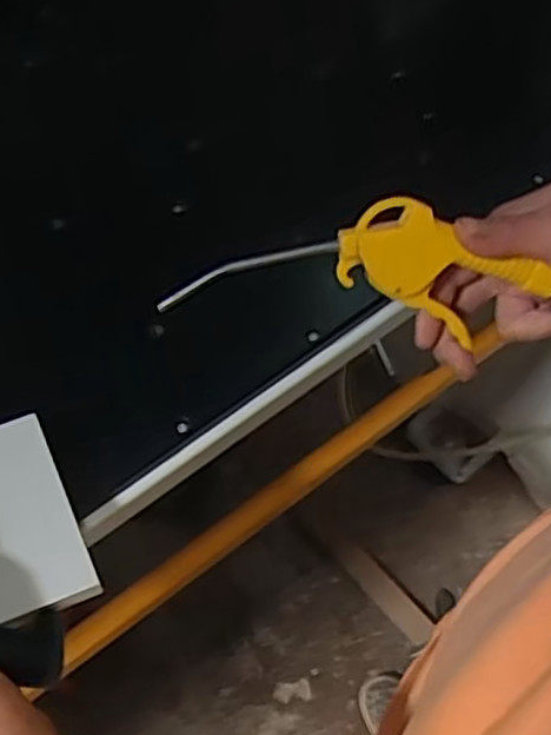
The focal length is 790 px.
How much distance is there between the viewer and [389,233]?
0.448m

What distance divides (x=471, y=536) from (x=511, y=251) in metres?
1.193

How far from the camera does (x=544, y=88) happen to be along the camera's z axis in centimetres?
78.1

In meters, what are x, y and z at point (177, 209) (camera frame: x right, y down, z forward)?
(-0.085, -0.130, 0.687)

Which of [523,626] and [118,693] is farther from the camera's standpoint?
[118,693]

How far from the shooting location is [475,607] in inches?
18.73

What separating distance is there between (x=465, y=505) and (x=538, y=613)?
1.237 meters

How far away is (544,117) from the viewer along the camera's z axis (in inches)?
30.27

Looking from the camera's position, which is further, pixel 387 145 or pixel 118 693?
pixel 118 693

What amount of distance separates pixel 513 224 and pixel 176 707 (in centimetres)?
115.3

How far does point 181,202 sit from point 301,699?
1.002m

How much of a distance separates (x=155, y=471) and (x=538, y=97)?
0.493m

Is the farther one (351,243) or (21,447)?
(21,447)

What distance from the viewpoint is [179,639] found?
137.8 cm

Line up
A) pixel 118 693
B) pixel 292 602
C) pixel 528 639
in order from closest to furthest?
1. pixel 528 639
2. pixel 118 693
3. pixel 292 602

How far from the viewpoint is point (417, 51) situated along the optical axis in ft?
2.596

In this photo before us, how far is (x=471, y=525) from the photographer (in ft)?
5.114

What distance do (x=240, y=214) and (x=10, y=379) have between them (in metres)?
0.241

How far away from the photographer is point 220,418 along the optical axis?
579mm

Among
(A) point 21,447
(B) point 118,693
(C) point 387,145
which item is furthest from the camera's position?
(B) point 118,693

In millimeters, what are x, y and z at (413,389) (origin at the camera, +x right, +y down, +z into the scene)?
(137, 26, 821)

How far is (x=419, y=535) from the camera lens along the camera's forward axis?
1569 mm

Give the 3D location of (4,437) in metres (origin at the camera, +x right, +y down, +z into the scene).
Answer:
(-0.191, 0.049, 0.537)
